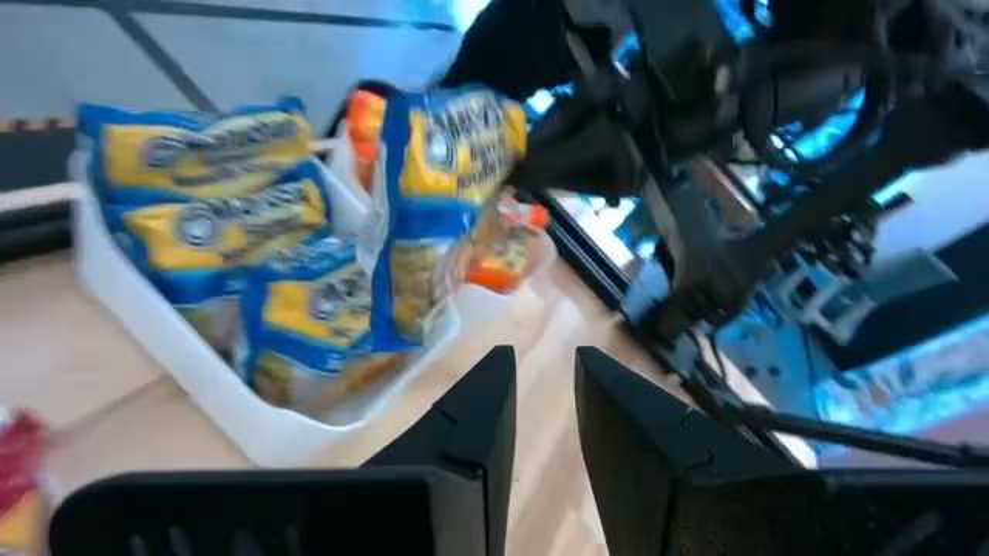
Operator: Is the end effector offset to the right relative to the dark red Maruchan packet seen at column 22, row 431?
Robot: Yes.
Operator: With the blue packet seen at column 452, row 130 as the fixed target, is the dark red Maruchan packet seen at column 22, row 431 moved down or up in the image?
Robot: Up.
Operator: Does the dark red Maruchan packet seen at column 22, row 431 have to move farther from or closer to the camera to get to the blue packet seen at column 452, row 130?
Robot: Farther.
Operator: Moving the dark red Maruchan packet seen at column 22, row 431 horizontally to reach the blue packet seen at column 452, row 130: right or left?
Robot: Right.
